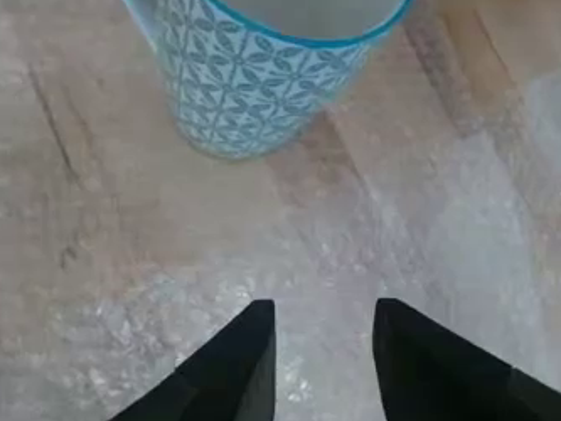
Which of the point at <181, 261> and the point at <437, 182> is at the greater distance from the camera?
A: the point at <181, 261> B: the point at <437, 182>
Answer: B
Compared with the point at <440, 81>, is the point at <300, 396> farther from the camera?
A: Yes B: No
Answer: B
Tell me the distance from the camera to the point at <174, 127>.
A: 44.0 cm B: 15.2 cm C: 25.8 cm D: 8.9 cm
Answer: C
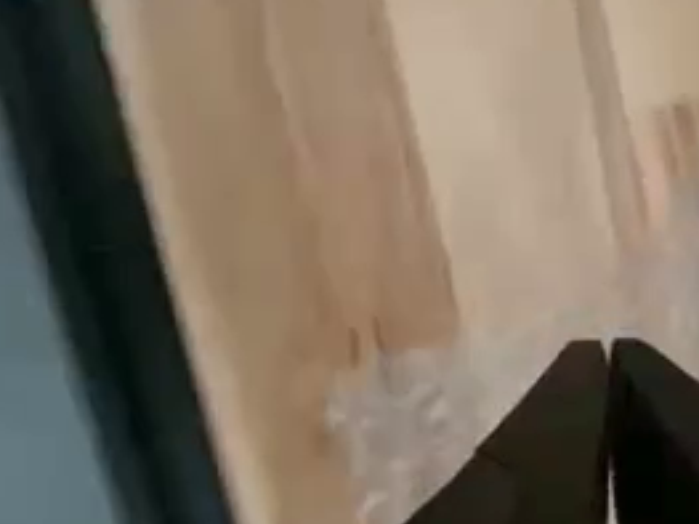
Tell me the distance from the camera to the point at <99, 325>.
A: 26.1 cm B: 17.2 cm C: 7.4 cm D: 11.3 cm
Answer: B
